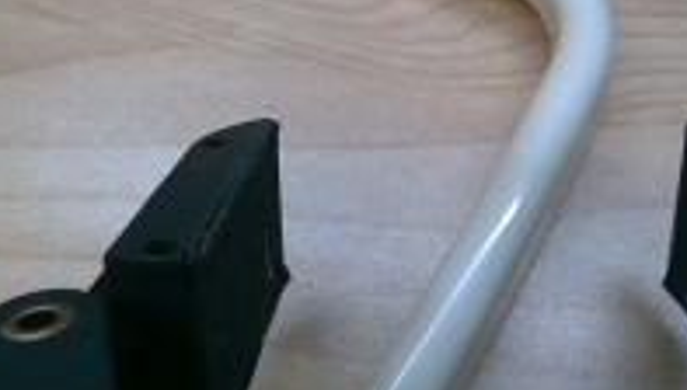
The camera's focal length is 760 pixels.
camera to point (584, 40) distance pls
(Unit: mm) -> 117 mm
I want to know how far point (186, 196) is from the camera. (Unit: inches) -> 3.1 in
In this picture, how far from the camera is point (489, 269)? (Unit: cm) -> 10.3 cm
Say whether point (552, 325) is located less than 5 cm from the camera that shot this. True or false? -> False
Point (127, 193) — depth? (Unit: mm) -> 131 mm
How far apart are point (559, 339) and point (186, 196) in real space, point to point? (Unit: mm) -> 61 mm
